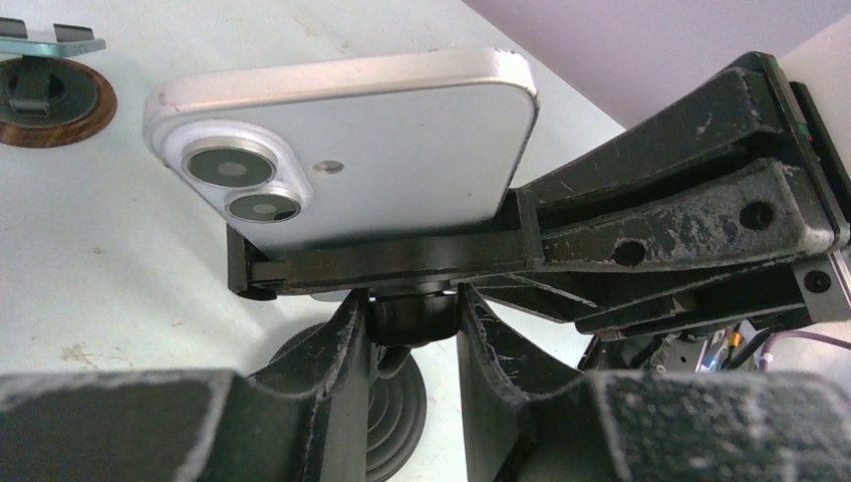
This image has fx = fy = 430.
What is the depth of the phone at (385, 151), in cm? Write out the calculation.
Actual size: about 6.9 cm
Opposite edges: (176, 172), (527, 138)
Size in pixels = sqrt((527 - 176)^2 + (172 - 138)^2) = 353 px
Distance from the camera = focal length * actual size / size in pixels = 430 * 6.9 / 353 = 8.4 cm
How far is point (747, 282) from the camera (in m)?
0.132
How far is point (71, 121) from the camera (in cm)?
32.5
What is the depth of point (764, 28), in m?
0.508
